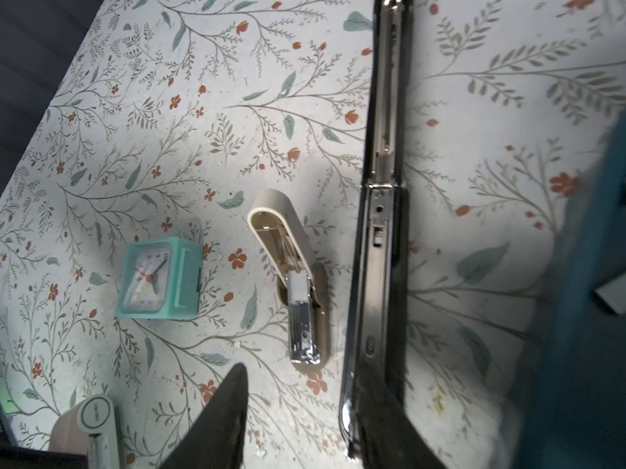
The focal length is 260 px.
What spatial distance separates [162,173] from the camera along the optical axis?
0.270 meters

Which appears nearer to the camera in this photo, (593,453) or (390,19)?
(593,453)

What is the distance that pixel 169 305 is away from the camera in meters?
0.193

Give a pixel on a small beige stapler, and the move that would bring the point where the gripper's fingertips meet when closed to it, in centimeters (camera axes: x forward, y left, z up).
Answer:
(290, 260), offset (7.3, 1.0, 3.3)

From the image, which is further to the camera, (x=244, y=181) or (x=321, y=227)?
(x=244, y=181)

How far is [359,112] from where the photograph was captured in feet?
0.673

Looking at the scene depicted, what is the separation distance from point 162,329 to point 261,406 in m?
0.111

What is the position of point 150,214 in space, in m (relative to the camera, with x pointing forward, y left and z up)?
(0.264, 0.168, 0.019)

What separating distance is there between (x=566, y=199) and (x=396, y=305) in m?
0.108

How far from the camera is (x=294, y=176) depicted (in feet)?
0.701

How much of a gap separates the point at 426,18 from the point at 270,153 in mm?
155

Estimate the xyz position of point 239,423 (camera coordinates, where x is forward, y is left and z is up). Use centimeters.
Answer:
(8.0, 2.2, -5.4)

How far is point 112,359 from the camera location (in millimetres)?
242

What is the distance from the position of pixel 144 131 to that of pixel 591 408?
16.18 inches

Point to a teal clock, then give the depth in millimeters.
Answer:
(160,280), 210 millimeters

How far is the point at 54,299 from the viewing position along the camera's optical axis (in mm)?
291

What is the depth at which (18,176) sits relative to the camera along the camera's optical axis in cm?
38.6

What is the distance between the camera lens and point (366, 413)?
0.090 meters

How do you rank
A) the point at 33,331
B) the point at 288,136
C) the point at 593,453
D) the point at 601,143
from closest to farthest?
the point at 593,453
the point at 601,143
the point at 288,136
the point at 33,331
